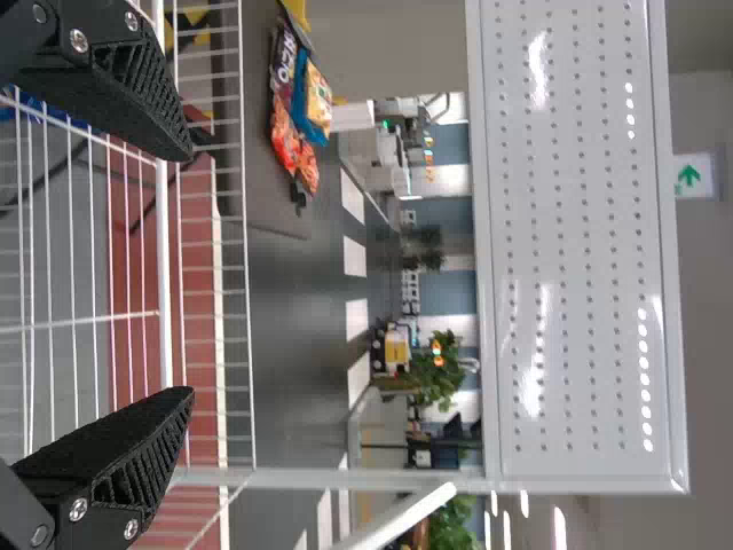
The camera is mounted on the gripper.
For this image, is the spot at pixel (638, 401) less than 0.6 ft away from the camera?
No.
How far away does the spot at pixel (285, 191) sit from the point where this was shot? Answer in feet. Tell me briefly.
Around 5 ft.
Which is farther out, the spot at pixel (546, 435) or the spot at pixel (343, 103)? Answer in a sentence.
The spot at pixel (343, 103) is more distant.
